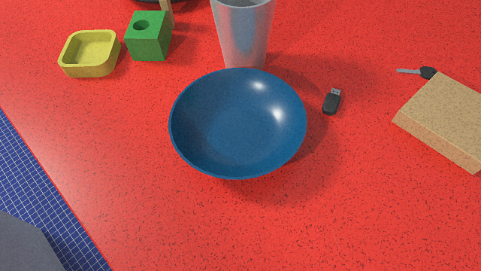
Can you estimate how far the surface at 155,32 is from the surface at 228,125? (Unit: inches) 7 inches.
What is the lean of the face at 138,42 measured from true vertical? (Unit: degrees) 1°.
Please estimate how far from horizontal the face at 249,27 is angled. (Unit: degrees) 84°.
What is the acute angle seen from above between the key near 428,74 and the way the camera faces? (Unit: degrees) 78°.
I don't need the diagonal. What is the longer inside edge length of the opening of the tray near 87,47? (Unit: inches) 3 inches.
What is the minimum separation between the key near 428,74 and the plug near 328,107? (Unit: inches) 4 inches.
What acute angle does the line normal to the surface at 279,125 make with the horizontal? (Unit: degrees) 58°.
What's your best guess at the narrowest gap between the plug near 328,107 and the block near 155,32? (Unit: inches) 9 inches.
